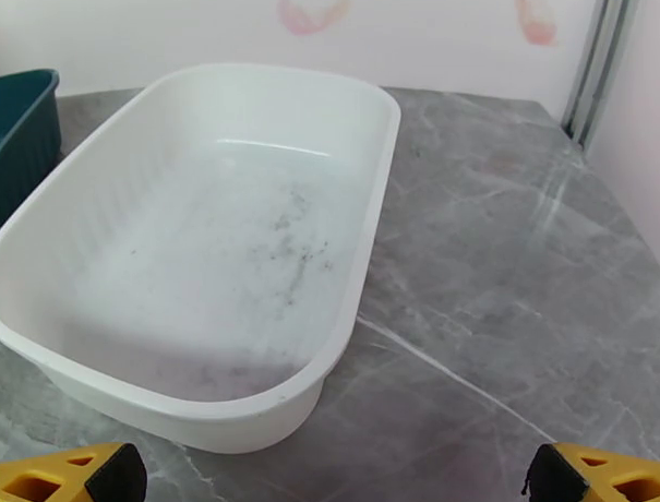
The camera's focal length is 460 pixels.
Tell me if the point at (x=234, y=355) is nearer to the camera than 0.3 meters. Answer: yes
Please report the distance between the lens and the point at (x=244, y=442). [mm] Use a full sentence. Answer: In this image, the depth of the point at (x=244, y=442) is roughly 158 millimeters.
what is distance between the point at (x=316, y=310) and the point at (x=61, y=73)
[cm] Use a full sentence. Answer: The actual distance between the point at (x=316, y=310) and the point at (x=61, y=73) is close to 38.4 centimeters.
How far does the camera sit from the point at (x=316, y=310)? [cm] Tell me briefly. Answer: The point at (x=316, y=310) is at a depth of 23.2 centimeters.
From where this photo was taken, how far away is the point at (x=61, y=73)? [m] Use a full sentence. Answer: Measured from the camera, the point at (x=61, y=73) is 0.392 meters away.
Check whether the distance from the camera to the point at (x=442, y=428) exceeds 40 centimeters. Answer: no
